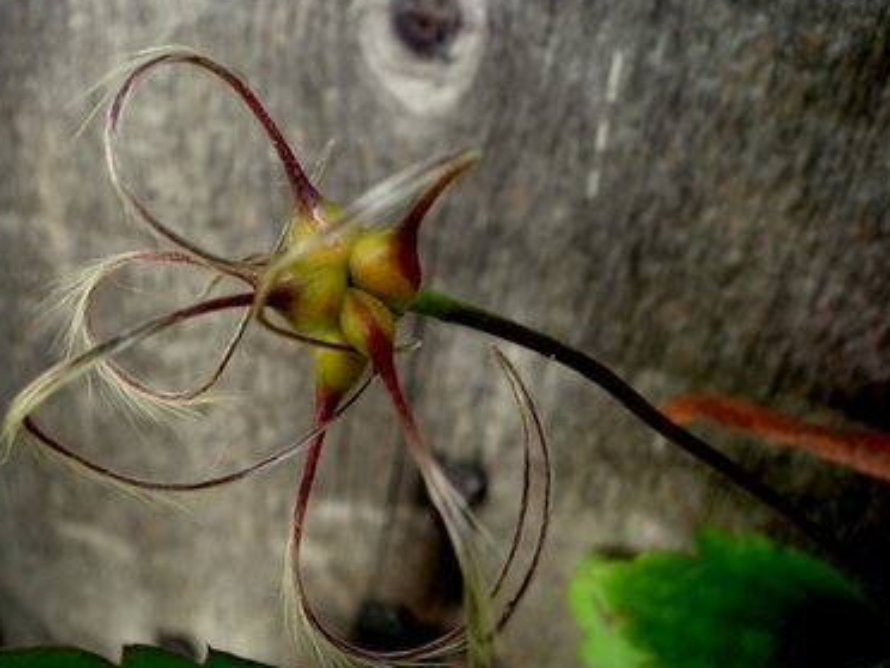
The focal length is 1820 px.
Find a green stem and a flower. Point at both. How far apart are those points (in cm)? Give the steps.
Green stem: at (623, 396), depth ≈ 15.3 cm
Flower: at (348, 350), depth ≈ 14.0 cm
Gap across the image ≈ 2.3 cm
Depth gap = 15.3 − 14.0 = 1.3 cm
Straight-line distance = √(gap across the image² + depth gap²) = √(2.3² + 1.3²) = 2.6 cm
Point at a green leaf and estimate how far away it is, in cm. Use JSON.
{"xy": [718, 626], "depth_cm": 18.9}
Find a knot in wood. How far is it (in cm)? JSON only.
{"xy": [424, 20], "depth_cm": 17.4}
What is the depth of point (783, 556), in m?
0.19
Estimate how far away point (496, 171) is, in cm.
18.1
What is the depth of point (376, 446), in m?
0.20
